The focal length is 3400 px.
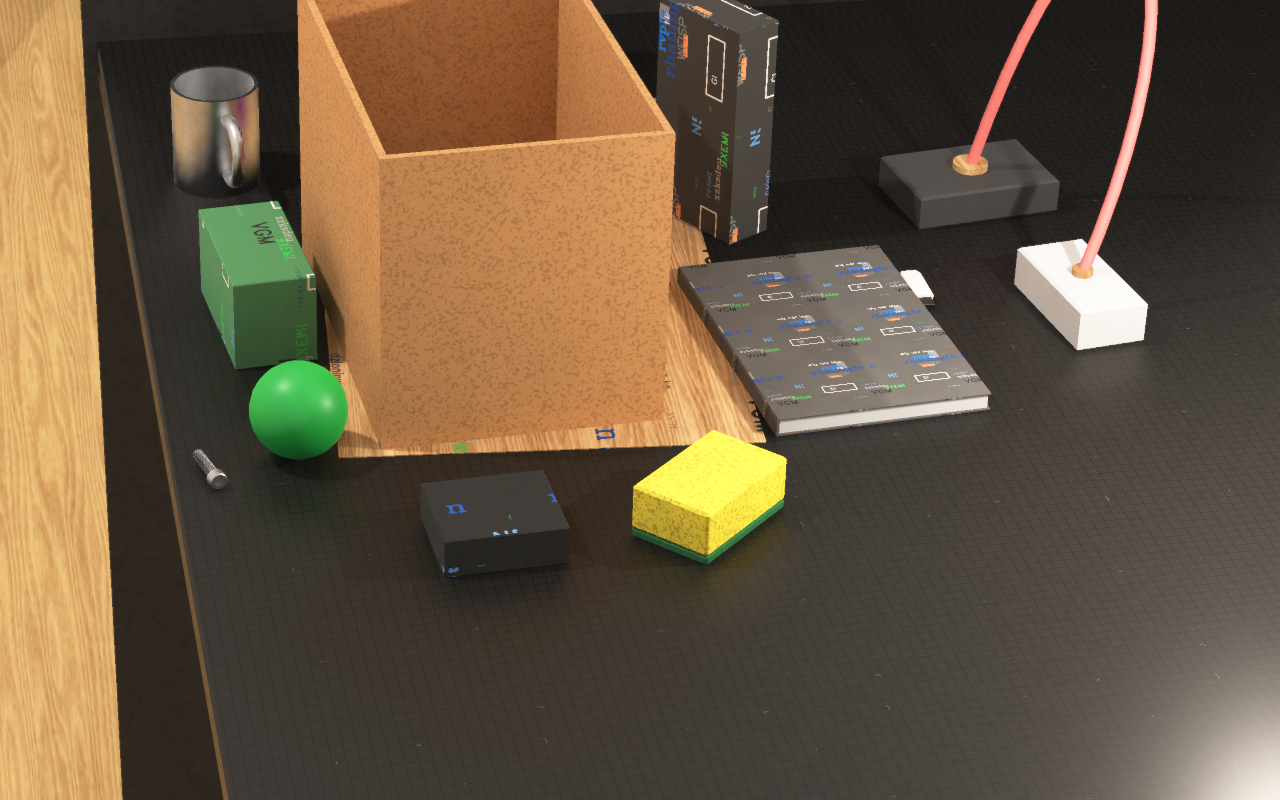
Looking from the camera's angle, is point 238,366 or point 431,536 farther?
point 238,366

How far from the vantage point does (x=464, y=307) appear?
2.28 metres

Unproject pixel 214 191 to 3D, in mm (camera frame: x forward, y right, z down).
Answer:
(2641, -330, -162)

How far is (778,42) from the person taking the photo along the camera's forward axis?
2.94m

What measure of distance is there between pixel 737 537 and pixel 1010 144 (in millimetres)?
605

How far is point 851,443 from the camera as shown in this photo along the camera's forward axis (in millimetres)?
2352

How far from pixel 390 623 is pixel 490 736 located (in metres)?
0.14

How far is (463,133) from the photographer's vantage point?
2.55m

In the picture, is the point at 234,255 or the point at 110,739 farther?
the point at 110,739

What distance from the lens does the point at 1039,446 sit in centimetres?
235.7

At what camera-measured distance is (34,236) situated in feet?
14.30

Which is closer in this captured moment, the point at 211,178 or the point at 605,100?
the point at 605,100

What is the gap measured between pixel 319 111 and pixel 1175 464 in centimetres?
65.2

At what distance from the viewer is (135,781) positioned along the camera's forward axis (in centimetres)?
327.8

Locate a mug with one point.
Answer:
(215, 131)

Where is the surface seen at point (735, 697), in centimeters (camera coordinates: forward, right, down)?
(208.3, 5.8, 18.2)

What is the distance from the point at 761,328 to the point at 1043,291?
218 mm

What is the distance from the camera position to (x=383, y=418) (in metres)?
2.31

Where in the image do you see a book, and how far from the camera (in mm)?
(831, 340), 2449 mm
